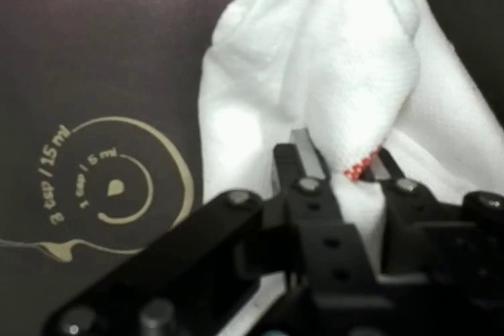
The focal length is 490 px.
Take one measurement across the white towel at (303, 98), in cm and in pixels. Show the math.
Physical size ≈ 8.7 cm
Edge pixels: (202, 154), (438, 25)
Size in pixels = √((438 - 202)² + (154 - 25)²) = 269 px
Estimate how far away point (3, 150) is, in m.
0.195
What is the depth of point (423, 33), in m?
0.150
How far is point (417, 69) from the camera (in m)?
0.141
